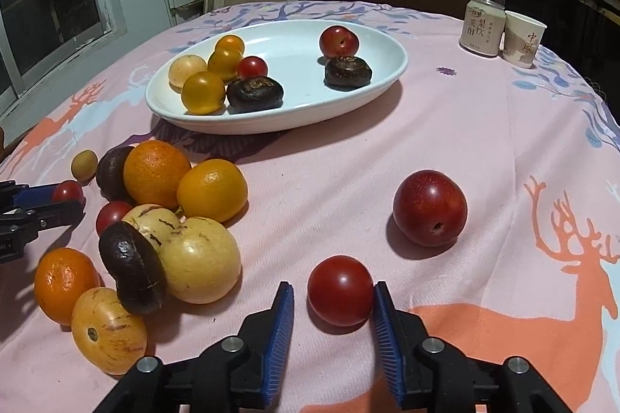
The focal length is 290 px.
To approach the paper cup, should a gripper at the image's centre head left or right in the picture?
right
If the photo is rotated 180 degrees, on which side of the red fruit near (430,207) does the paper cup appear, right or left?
left
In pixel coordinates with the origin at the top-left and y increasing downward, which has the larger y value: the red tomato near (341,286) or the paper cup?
the red tomato
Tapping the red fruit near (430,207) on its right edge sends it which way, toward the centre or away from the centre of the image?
toward the centre
